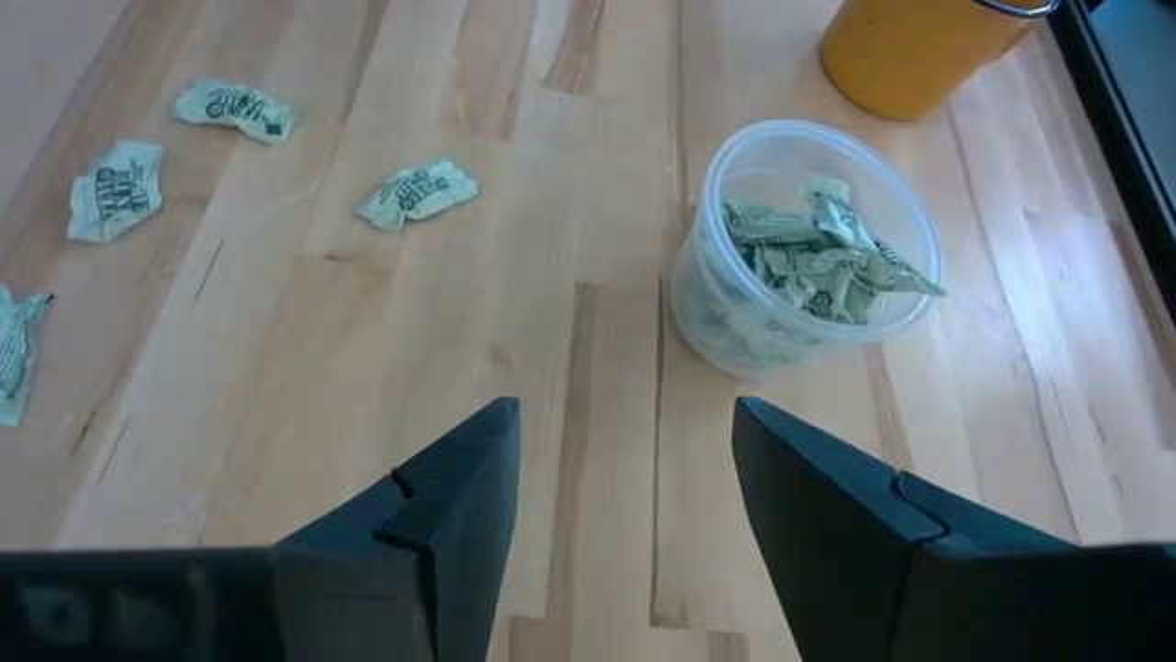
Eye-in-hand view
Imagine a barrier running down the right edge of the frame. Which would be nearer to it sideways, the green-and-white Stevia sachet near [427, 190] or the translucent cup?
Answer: the translucent cup
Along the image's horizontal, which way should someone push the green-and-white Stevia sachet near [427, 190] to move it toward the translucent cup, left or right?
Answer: right
